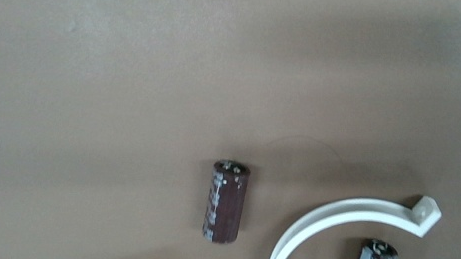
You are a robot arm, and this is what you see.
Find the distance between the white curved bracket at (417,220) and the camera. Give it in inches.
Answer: 12.2 in
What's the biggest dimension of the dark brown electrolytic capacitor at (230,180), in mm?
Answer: 65 mm
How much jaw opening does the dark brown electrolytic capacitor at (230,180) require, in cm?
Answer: 2.7 cm
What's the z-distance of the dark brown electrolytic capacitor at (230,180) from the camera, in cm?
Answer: 29.5 cm
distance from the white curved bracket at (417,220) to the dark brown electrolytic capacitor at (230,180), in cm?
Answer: 15.3 cm
